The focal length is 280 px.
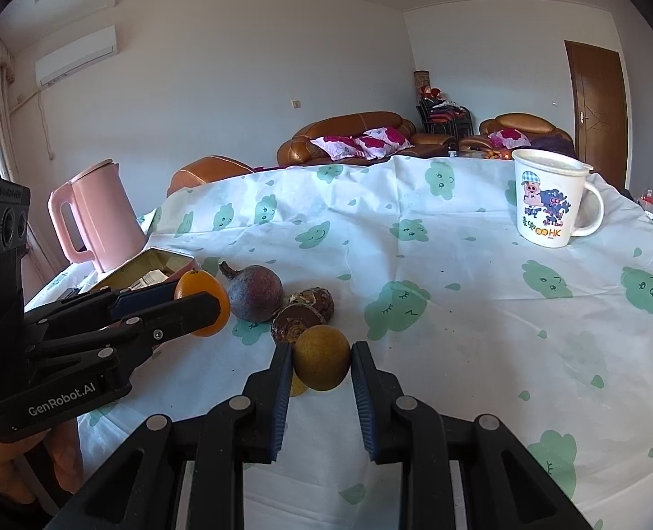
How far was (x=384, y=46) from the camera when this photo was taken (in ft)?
10.27

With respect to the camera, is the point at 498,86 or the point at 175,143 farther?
the point at 498,86

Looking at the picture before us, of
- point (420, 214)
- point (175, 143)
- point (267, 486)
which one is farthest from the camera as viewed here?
point (175, 143)

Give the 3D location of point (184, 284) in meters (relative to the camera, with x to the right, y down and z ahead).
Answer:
(-0.080, 0.010, 0.142)

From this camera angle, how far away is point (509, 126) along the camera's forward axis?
107.19 inches

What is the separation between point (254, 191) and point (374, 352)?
0.39 metres

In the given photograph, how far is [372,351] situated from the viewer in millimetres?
176

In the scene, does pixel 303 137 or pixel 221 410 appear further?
pixel 303 137

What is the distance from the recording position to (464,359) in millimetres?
154

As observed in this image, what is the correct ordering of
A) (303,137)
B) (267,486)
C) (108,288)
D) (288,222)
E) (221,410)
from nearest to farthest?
(221,410)
(267,486)
(108,288)
(288,222)
(303,137)

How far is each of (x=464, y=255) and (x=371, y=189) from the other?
185mm

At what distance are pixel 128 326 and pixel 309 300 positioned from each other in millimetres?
133

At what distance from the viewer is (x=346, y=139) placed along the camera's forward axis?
2543 mm

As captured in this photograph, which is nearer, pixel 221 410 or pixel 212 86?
pixel 221 410

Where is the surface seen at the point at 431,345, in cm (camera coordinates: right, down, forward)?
(6.9, 5.2, 16.7)

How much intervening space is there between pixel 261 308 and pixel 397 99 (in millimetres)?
4345

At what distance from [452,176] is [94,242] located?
65.4 cm

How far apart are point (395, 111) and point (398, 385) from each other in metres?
4.32

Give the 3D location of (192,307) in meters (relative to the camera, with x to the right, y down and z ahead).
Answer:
(-0.068, 0.021, 0.128)

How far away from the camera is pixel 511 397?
123 mm

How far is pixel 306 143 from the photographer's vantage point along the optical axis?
2.55 metres

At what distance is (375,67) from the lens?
3.17 metres

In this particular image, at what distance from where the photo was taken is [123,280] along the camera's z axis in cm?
30.7
